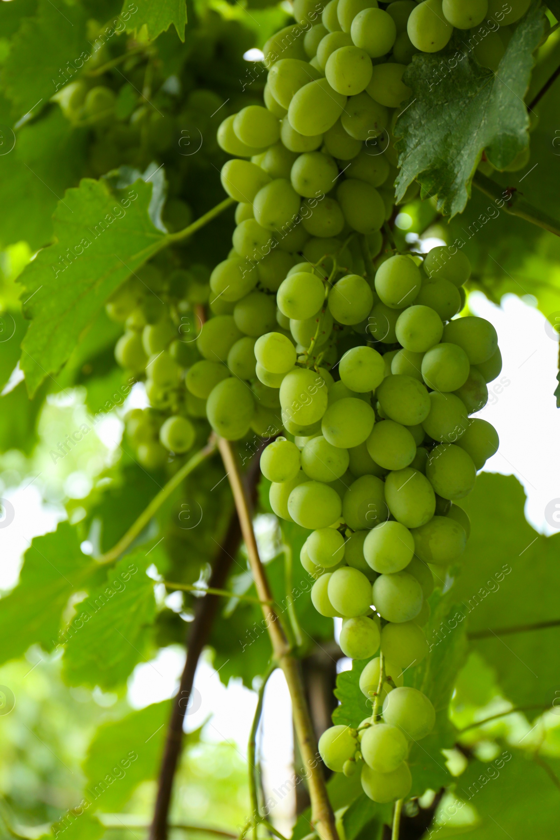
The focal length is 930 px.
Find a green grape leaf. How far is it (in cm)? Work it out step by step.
Pixel: (82, 269)
Edges: (27, 385), (136, 181)
Apparent span = √((136 - 27)² + (385 - 181)²) = 231 px
Real span ≈ 7.3 cm
Depth = focal length × real span / apparent span = 930 × 7.3 / 231 = 29.4 cm
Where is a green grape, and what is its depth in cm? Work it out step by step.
Pixel: (230, 408)
Edges: (230, 377), (230, 439)
Apparent span = 439 - 377 = 62 px
Real span ≈ 1.7 cm
Depth = focal length × real span / apparent span = 930 × 1.7 / 62 = 25.5 cm
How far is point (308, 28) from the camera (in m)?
0.26
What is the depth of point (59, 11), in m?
0.34
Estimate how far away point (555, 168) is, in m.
0.29
